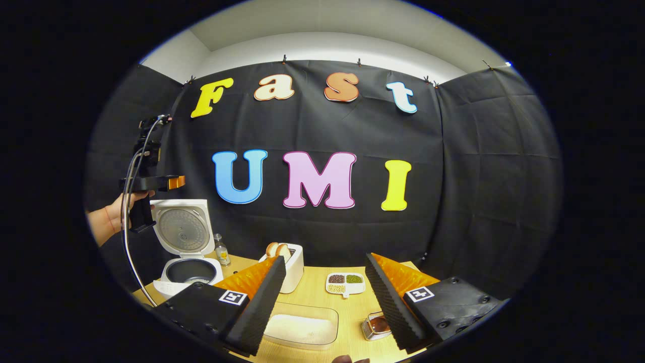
Next, the distance between the surface at column 284, row 106 and the surface at column 401, row 154. Answer in millimetres. Roughly is fine. Answer: 713
Next, the distance between the surface at column 336, row 204 and the surface at column 332, row 71. Answer in millimetres. Roughly is fine. Answer: 911
Next, the distance between the surface at column 356, row 226 and the surface at column 292, row 119. Answer in millimetres. Roughly is fine. Answer: 719
What depth does the camera see the surface at column 284, row 106 at? Answer in millimetres. Roughly is fine. Answer: 775
In this picture, how far from the camera is the surface at column 332, row 71? Answer in millimetres. Roughly is fine. Answer: 766
What depth does the camera see the surface at column 292, row 119 at? Answer in millimetres. Roughly is fine. Answer: 780
